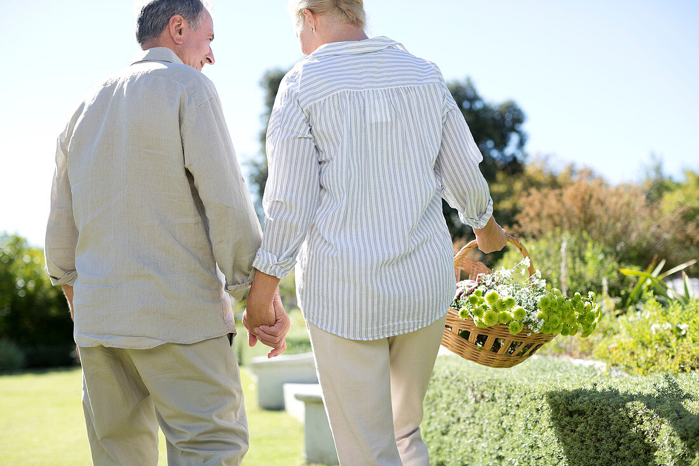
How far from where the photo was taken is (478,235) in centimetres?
216

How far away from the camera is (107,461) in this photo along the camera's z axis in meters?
1.85

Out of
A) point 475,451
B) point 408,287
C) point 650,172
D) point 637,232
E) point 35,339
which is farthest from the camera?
point 650,172

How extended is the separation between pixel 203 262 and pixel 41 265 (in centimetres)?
1423

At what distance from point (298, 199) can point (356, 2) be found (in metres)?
0.71

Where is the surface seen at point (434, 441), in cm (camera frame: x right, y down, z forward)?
(49, 120, 327)

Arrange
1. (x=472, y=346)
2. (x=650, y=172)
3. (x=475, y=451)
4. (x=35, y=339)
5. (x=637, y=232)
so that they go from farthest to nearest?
(x=650, y=172), (x=35, y=339), (x=637, y=232), (x=475, y=451), (x=472, y=346)

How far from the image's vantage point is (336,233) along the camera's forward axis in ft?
5.33

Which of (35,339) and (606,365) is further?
(35,339)

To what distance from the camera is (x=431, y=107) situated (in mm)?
1779

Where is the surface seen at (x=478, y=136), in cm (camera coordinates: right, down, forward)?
(444, -331, 1945)

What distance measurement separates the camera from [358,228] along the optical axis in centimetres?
162

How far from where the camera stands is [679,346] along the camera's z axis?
2664 mm

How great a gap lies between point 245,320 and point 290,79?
782 mm

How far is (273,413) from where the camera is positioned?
5.94m

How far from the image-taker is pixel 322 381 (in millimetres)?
1684

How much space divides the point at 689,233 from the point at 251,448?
7170 millimetres

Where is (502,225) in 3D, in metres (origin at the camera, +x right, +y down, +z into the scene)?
(3.99, -0.20, 14.72)

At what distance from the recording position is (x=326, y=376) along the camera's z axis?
1.66m

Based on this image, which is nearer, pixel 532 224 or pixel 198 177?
pixel 198 177

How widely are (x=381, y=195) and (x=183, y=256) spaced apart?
0.64 meters

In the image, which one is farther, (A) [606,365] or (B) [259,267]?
(A) [606,365]

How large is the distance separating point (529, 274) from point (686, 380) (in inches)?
26.6
